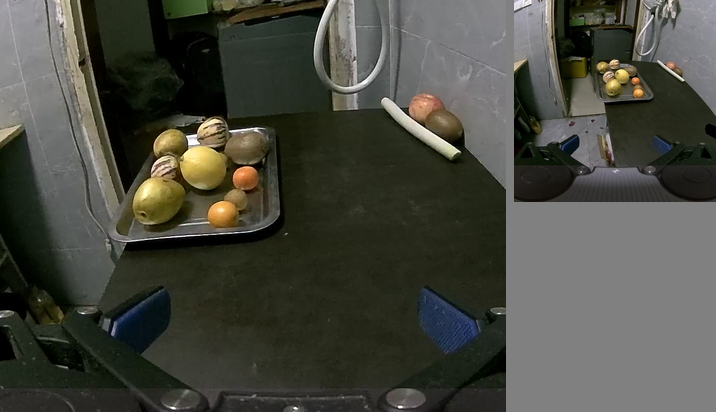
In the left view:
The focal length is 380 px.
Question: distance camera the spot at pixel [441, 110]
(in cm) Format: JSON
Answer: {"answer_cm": 54.8}

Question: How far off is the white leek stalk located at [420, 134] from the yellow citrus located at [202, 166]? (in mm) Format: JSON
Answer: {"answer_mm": 336}

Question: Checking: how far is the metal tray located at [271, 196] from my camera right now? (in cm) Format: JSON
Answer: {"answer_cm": 45.9}

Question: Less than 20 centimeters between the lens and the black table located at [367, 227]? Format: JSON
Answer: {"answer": false}

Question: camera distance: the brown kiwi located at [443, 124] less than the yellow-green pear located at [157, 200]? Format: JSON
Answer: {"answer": false}

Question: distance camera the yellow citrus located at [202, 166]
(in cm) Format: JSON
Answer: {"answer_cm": 48.7}

